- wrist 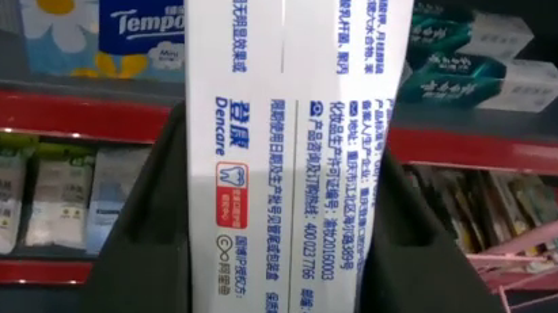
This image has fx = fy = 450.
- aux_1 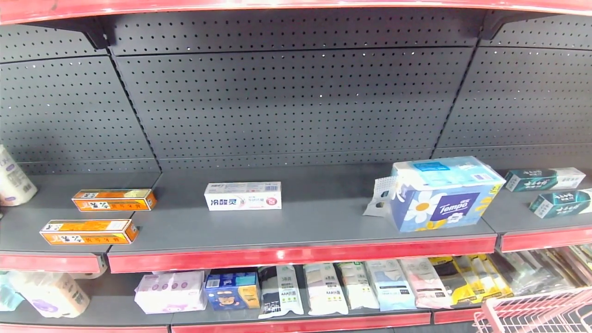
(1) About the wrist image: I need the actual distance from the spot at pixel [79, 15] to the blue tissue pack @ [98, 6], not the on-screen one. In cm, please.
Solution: Roughly 1.9 centimeters.
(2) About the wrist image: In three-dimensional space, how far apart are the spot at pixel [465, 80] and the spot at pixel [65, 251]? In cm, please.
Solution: Roughly 63.3 centimeters.
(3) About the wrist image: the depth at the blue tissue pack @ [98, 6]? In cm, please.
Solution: Roughly 34.1 centimeters.
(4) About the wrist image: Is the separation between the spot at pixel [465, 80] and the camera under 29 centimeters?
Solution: No.
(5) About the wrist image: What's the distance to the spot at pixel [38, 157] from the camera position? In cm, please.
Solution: Roughly 77.2 centimeters.
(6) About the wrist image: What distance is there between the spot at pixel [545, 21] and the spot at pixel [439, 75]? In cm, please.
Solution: Roughly 43.8 centimeters.
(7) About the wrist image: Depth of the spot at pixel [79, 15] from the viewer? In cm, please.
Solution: Roughly 34.4 centimeters.
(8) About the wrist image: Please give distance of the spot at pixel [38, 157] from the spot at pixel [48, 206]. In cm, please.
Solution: Roughly 10.8 centimeters.
